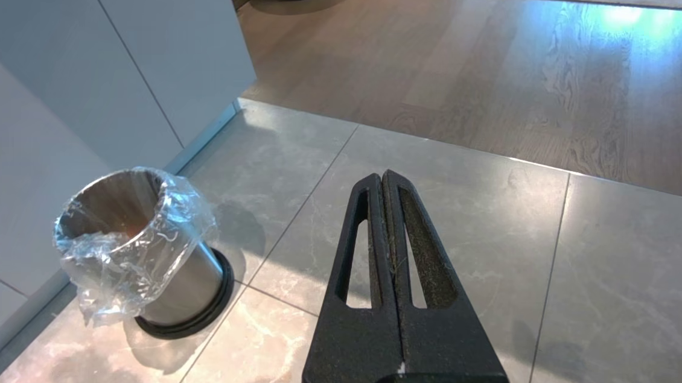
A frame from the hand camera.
Prompt: How far back from the lens is pixel <584, 326>?
a) 31.3 centimetres b) 66.6 centimetres
Response: b)

Prompt: In this image, which is closer: the trash bin at pixel <137, 253> or pixel <231, 67>?
a) pixel <231, 67> b) the trash bin at pixel <137, 253>
Response: b)

Prompt: does pixel <61, 178> sit further than 49 centimetres away from the lens
a) Yes b) No
Response: a)

Prompt: Pick the nearer of pixel <625, 220> and pixel <290, 17>.
a) pixel <290, 17> b) pixel <625, 220>
Response: b)

Prompt: How far apart are the trash bin at pixel <137, 253> and pixel <231, 67> in real space, point to point?
a) 274.2 centimetres b) 62.7 centimetres c) 102.6 centimetres d) 167.7 centimetres
Response: b)

Prompt: Pixel <128, 114> from pixel <61, 178>, distance?
a) 18.5 centimetres b) 12.2 centimetres c) 8.1 centimetres d) 27.9 centimetres
Response: a)

Prompt: Determine whether pixel <128, 114> or pixel <257, 22> is closer to the camera.
a) pixel <128, 114> b) pixel <257, 22>
Response: a)

